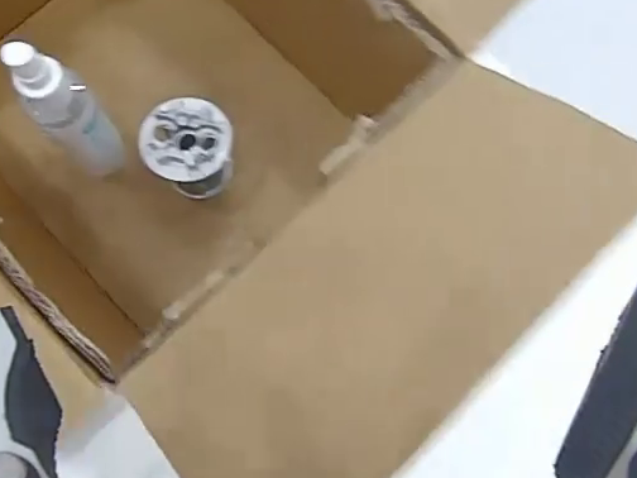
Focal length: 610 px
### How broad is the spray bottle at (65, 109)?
approx. 0.04m

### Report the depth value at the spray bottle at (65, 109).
approx. 0.35m

